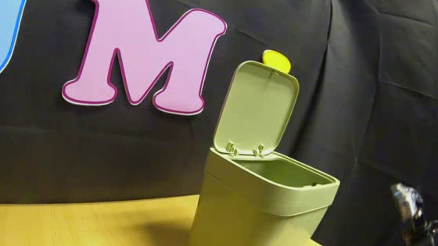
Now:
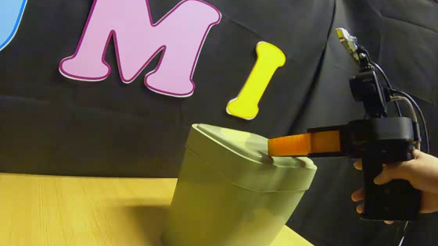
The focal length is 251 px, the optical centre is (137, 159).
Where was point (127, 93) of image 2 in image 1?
[135, 115]
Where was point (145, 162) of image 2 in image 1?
[157, 183]
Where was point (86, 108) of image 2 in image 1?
[93, 133]
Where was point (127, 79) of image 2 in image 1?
[135, 100]
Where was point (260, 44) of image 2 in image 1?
[266, 53]
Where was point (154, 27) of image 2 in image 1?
[160, 42]
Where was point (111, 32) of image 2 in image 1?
[115, 50]
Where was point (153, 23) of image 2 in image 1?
[158, 37]
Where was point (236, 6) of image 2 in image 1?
[240, 14]
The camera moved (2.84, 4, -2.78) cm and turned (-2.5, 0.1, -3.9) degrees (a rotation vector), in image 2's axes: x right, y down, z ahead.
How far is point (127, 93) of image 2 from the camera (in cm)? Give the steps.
Match in image 1: (135, 115)
Lens distortion: too large to triangulate
Depth by eye ~ 57.8 cm
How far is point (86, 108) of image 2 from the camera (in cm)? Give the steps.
Match in image 1: (93, 133)
Lens distortion: too large to triangulate
Depth by eye ~ 56.6 cm
